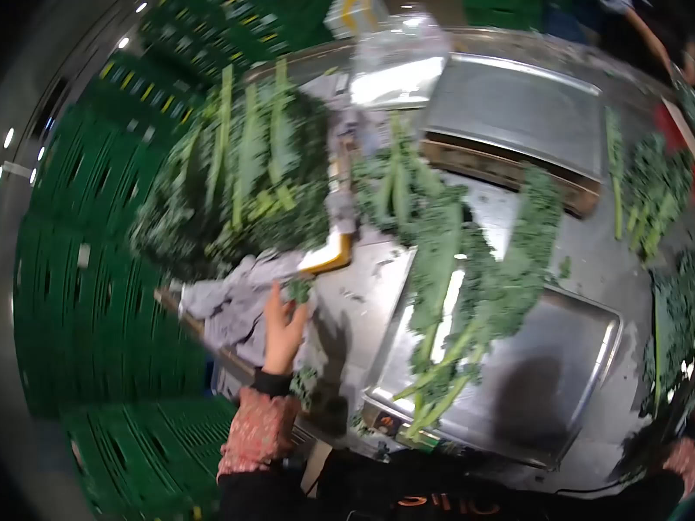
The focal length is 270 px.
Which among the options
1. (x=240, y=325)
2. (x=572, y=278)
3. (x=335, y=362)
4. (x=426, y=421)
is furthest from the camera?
(x=240, y=325)

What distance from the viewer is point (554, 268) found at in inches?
14.01

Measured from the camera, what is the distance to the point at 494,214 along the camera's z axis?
0.435 m

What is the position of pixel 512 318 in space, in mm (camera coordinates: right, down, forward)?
(186, 65, 255)

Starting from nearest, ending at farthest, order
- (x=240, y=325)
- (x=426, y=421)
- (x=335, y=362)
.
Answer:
(x=426, y=421)
(x=335, y=362)
(x=240, y=325)

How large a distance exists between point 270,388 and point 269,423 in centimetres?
5.0

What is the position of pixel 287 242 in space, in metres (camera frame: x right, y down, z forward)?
(-0.119, -0.036, 0.524)

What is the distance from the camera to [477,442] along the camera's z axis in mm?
275

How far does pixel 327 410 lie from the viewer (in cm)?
49.9

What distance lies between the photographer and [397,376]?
35.1cm

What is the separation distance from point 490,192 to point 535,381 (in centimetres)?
34.5

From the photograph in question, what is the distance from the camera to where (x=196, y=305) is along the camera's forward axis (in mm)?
671

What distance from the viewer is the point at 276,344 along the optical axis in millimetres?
361

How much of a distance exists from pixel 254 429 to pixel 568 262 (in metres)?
0.556

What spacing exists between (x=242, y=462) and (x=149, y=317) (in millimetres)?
1374

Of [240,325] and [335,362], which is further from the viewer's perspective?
[240,325]

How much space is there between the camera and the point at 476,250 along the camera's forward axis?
300 mm

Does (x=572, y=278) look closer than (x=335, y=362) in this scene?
Yes

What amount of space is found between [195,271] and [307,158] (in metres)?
0.434

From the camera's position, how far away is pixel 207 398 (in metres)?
1.649

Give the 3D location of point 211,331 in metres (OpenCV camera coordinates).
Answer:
(-0.408, 0.209, 0.706)

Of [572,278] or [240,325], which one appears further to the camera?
[240,325]

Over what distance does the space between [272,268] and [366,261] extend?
8.10 inches
